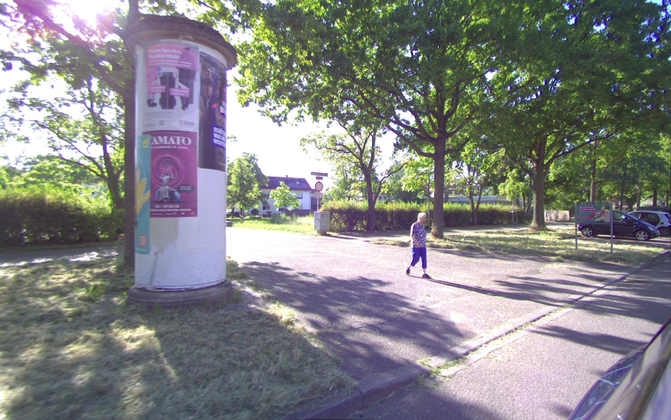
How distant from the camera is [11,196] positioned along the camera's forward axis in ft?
39.0

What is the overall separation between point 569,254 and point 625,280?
365 centimetres

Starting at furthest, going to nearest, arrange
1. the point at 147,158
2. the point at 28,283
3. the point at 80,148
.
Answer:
the point at 80,148, the point at 28,283, the point at 147,158

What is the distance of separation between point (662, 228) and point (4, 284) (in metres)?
26.7

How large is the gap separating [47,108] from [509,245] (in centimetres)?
1646

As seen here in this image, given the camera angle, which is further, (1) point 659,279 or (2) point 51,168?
(2) point 51,168

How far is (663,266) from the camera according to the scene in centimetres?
988

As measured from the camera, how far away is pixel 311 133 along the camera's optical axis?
20676 millimetres

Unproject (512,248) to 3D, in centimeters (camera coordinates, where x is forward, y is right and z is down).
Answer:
(1231, 644, 144)

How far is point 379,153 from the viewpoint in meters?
21.9

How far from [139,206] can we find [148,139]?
3.12ft

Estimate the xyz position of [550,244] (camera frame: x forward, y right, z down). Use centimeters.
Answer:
(1317, 834, 141)

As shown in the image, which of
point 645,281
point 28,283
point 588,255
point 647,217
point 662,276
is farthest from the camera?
point 647,217

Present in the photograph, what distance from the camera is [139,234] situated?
5.08 m

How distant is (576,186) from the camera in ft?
176

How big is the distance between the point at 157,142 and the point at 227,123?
1182 mm

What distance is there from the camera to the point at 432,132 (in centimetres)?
1569

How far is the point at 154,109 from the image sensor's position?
5003 millimetres

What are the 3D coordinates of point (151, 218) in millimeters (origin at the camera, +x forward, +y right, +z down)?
(4980, -2581, 173)

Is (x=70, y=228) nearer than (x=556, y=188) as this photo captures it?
Yes

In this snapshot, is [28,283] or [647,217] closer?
[28,283]

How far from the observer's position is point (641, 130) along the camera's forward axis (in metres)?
23.9

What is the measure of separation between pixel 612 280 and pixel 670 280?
53.1 inches
